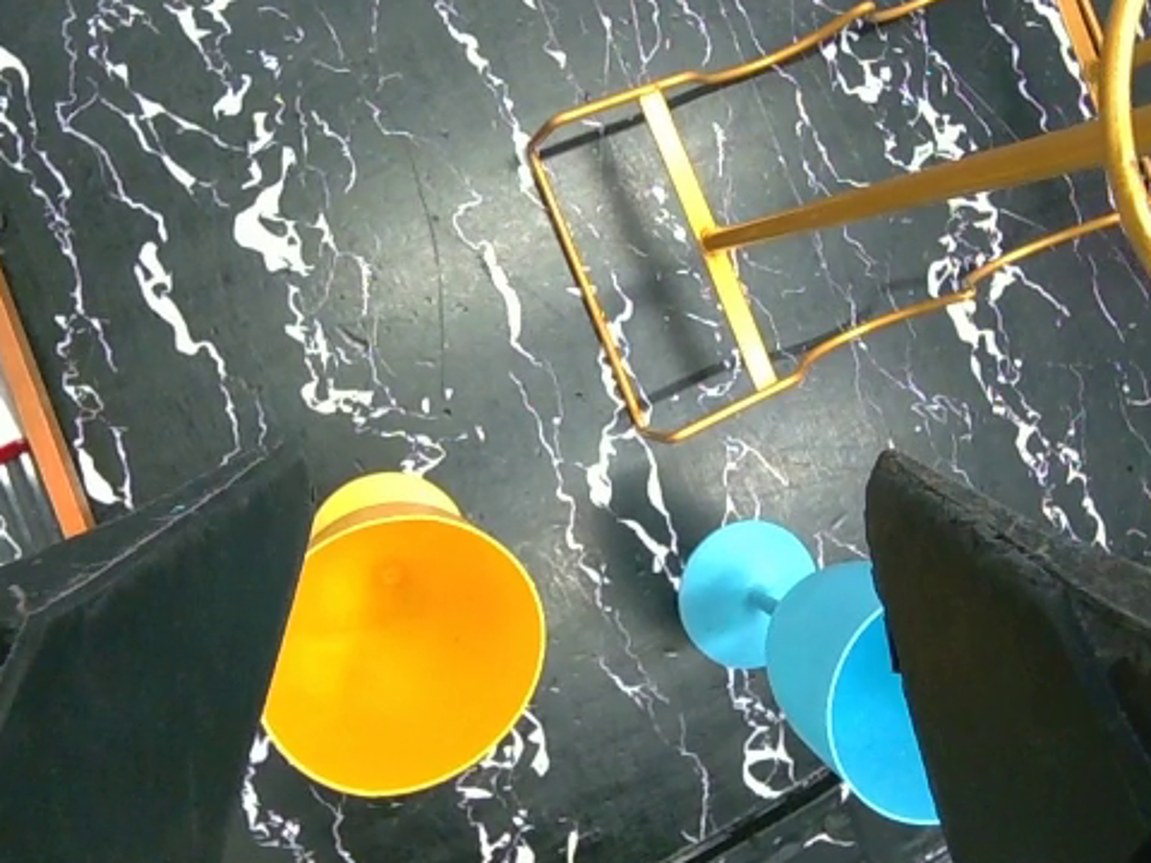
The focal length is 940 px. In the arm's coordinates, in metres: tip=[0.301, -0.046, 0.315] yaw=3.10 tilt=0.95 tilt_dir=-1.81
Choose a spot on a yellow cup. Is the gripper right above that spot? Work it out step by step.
Yellow cup: at (416, 629)
Spot straight below the gripper: (420, 424)
Gap right in the image ≈ -0.007 m
Gap up in the image ≈ -0.076 m
Image right, in the arm's axes = (cos(yaw), sin(yaw)) = (cos(3.10), sin(3.10)) = (-0.999, 0.042)
Image up, in the arm's axes = (-sin(yaw), cos(yaw)) = (-0.042, -0.999)
Move = gap right × image right + gap up × image up = -0.007 × (-0.999, 0.042) + (-0.076) × (-0.042, -0.999) = (0.010, 0.076) m
Goal = tip + move = (0.301, -0.046) + (0.010, 0.076) = (0.311, 0.030) m
Length of the move = √(0.010² + 0.076²) = 0.077 m
Lined up (within 0.02 m)? 0.077 ≥ 0.02, so no
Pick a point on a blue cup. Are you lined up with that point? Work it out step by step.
Blue cup: at (816, 643)
Spot straight below the gripper: (420, 424)
Gap right in the image ≈ 0.121 m
Gap up in the image ≈ -0.071 m
Image right, in the arm's axes = (cos(yaw), sin(yaw)) = (cos(3.10), sin(3.10)) = (-0.999, 0.042)
Image up, in the arm's axes = (-sin(yaw), cos(yaw)) = (-0.042, -0.999)
Move = gap right × image right + gap up × image up = 0.121 × (-0.999, 0.042) + (-0.071) × (-0.042, -0.999) = (-0.118, 0.076) m
Goal = tip + move = (0.301, -0.046) + (-0.118, 0.076) = (0.183, 0.030) m
Length of the move = √((-0.118)² + 0.076²) = 0.140 m
Lined up (within 0.02 m)? 0.140 ≥ 0.02, so no
